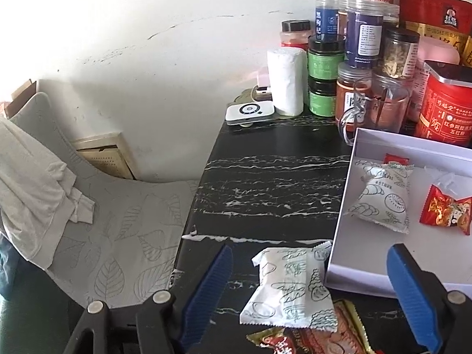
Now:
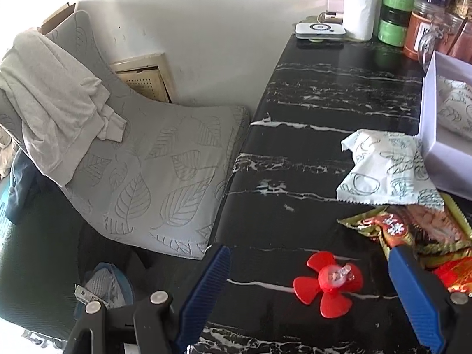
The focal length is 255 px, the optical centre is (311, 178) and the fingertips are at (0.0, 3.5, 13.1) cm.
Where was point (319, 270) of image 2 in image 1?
out of view
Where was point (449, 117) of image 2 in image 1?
[365, 212]
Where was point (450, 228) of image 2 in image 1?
[348, 342]
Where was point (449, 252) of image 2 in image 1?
out of view
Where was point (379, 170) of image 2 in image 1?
[273, 299]
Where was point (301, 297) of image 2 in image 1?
out of view
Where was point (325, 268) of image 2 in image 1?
out of view
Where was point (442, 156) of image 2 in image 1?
[342, 273]
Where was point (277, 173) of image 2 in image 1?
[202, 290]
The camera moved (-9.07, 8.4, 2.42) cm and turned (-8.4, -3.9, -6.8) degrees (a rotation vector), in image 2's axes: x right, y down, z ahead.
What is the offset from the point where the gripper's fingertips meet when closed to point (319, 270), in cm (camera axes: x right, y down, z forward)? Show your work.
Same point in image 1: out of view, so can't triangulate
Estimated depth ≈ 20.1 cm
Right of the camera ≈ 0.6 cm
Down from the camera ≈ 7.6 cm
From the fingertips = (right, down, depth) - fingertips = (0.6, 7.6, 20.1) - (0.0, 3.5, 13.1) = (0.6, 4.1, 7.0) cm
Would closing now pinch that exact spot? no
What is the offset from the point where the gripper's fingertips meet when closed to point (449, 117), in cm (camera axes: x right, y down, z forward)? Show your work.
Same point in image 1: (365, 212)
Lens distortion: too large to triangulate
Estimated depth ≈ 28.3 cm
Right of the camera ≈ 17.4 cm
Down from the camera ≈ -7.8 cm
From the fingertips = (right, down, depth) - fingertips = (17.4, -7.8, 28.3) - (0.0, 3.5, 13.1) = (17.4, -11.3, 15.2) cm
Would closing now pinch that exact spot? no
